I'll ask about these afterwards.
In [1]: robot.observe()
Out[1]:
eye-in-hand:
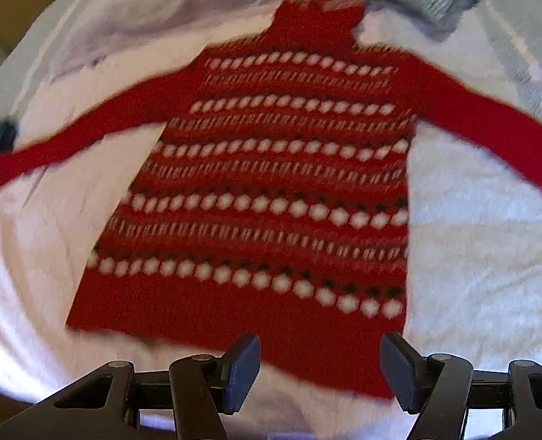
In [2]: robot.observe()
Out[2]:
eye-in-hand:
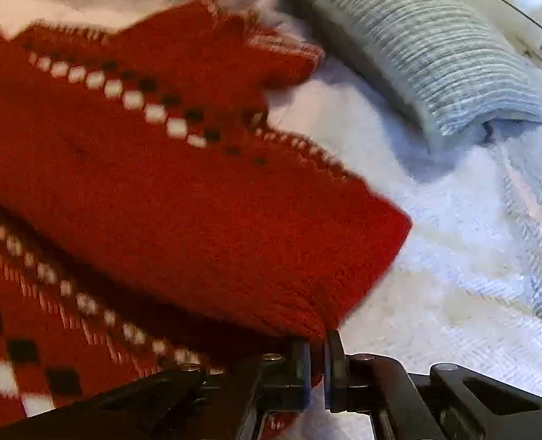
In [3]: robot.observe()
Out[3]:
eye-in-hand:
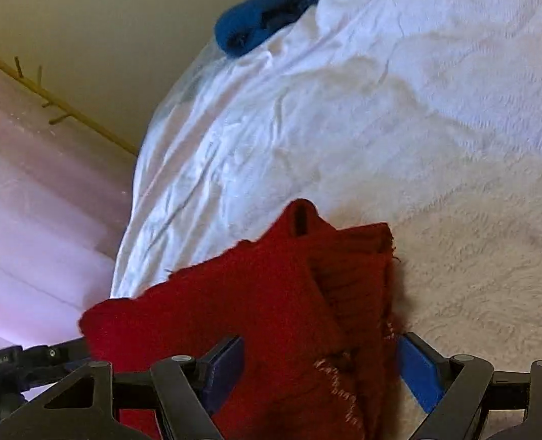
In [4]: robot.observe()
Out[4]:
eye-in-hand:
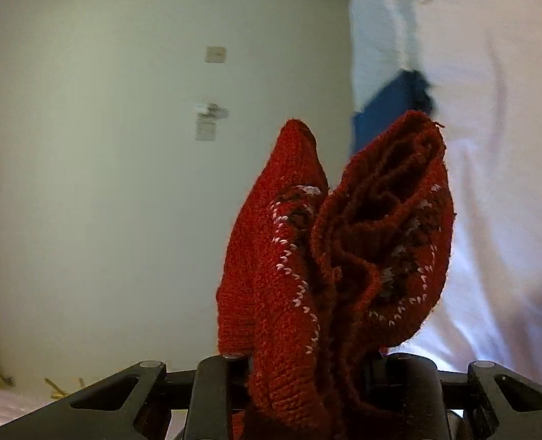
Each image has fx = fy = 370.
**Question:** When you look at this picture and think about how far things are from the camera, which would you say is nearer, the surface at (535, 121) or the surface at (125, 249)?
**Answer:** The surface at (535, 121) is nearer.

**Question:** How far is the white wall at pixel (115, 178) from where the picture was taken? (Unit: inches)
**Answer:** Roughly 64.1 inches from the viewpoint.

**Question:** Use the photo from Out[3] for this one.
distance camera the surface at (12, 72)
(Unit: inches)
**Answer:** Roughly 53.1 inches from the viewpoint.

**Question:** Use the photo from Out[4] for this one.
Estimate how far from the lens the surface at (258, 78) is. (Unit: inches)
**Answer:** Estimated at 65.8 inches.

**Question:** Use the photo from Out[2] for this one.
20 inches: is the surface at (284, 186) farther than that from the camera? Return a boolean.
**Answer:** False

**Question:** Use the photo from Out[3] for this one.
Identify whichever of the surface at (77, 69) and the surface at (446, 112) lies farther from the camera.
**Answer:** The surface at (77, 69) is the farther one.

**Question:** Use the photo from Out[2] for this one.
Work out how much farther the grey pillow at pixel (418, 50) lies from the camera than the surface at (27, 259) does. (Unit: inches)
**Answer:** by 7.3 inches

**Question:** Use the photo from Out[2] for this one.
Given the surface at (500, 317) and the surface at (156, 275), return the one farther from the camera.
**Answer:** The surface at (500, 317) is the more distant one.

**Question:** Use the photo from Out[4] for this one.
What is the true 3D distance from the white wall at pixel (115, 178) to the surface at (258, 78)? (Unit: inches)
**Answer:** I get 31.0 inches.

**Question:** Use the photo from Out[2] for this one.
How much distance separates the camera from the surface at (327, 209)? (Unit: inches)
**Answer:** It's 8.3 inches away.

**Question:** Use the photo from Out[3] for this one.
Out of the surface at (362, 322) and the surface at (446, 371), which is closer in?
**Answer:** The surface at (446, 371) is closer to the camera.

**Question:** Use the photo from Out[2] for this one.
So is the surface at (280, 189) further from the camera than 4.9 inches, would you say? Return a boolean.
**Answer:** True

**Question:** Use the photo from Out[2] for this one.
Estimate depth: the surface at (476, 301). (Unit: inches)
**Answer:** Maybe 8.7 inches.

